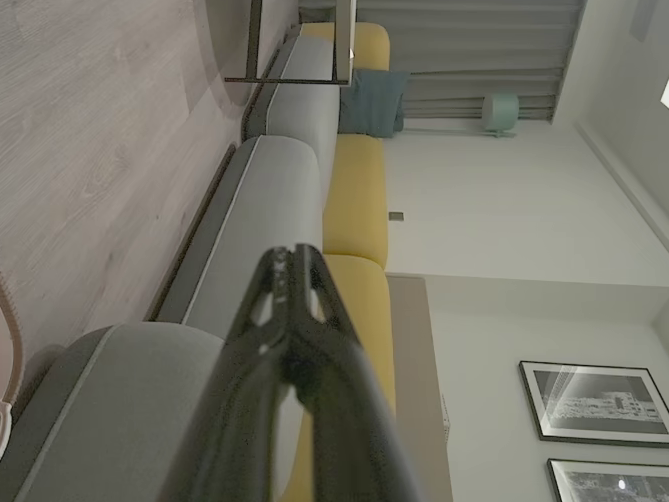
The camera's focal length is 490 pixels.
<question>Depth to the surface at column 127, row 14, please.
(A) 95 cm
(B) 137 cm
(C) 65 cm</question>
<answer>(A) 95 cm</answer>
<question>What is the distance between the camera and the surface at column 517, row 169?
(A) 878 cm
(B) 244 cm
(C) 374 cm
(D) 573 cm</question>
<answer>(C) 374 cm</answer>
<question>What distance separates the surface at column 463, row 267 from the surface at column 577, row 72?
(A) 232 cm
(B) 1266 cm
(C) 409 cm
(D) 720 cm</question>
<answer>(A) 232 cm</answer>
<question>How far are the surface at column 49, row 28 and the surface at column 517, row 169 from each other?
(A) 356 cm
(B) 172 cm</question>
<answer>(A) 356 cm</answer>
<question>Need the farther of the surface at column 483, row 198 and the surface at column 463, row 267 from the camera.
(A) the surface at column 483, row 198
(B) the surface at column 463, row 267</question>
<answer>(A) the surface at column 483, row 198</answer>
